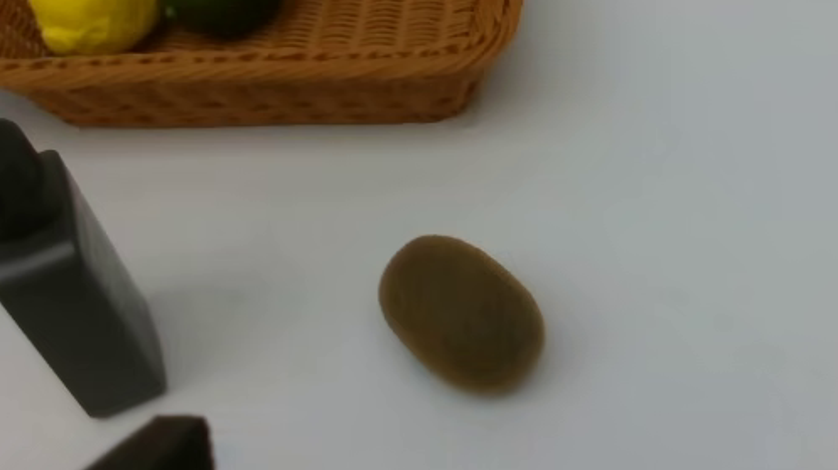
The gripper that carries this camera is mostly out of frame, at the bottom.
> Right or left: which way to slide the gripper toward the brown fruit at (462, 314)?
left
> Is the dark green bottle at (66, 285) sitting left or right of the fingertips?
left
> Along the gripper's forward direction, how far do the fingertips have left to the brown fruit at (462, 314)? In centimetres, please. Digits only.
27.6
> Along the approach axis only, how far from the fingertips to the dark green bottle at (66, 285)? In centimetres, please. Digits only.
24.2
